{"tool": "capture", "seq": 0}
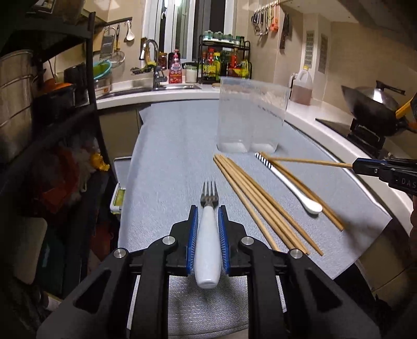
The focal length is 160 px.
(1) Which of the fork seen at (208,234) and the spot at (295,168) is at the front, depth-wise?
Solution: the fork seen at (208,234)
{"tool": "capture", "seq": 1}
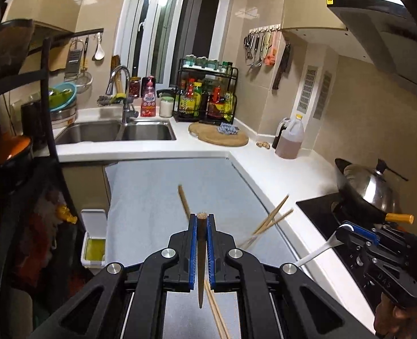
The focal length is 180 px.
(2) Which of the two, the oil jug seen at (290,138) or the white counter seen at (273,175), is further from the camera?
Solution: the oil jug
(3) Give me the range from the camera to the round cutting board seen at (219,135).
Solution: 93.7 cm
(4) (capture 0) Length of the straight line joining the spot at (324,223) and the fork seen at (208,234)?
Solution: 20.0 cm
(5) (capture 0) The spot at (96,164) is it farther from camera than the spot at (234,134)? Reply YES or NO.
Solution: YES
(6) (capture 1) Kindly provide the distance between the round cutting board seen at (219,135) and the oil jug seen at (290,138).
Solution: 38.3 cm
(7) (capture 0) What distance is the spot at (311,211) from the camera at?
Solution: 19.5 cm
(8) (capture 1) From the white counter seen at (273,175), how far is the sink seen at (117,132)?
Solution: 86.1 cm
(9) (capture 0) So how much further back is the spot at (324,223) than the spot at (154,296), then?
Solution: 14.4 cm
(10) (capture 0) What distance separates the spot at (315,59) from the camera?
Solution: 66.2 cm
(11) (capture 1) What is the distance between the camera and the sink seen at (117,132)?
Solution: 90.0 cm
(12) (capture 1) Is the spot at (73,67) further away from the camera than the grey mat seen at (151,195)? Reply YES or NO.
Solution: YES
